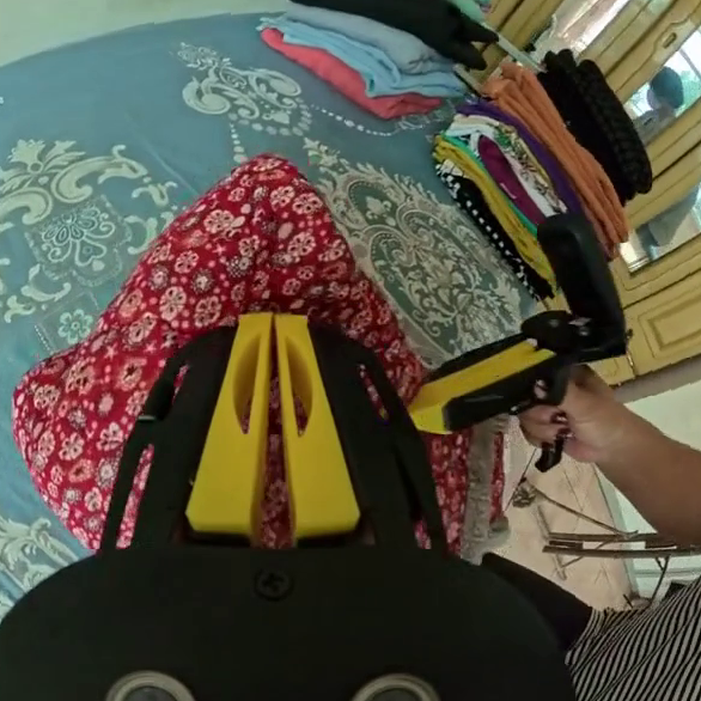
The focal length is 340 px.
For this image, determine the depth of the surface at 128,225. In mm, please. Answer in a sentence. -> Looking through the camera, the surface at 128,225 is about 344 mm away.
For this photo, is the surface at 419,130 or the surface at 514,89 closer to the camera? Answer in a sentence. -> From the camera's viewpoint, the closer of the surface at 419,130 and the surface at 514,89 is the surface at 514,89.
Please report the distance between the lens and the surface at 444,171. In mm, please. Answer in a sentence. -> The distance between the camera and the surface at 444,171 comes out to 649 mm.
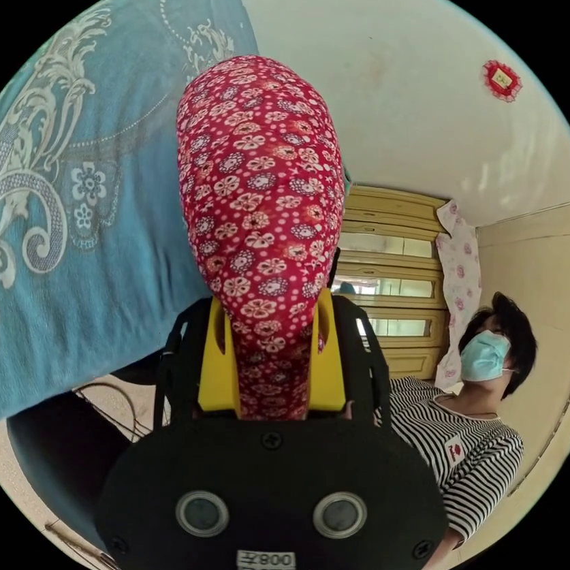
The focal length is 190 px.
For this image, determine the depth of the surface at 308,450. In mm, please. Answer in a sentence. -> Looking through the camera, the surface at 308,450 is about 42 mm away.
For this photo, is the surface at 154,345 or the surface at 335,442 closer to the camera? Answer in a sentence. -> From the camera's viewpoint, the closer of the surface at 154,345 and the surface at 335,442 is the surface at 335,442.
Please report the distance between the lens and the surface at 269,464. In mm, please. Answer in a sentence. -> The distance between the camera and the surface at 269,464 comes out to 38 mm.
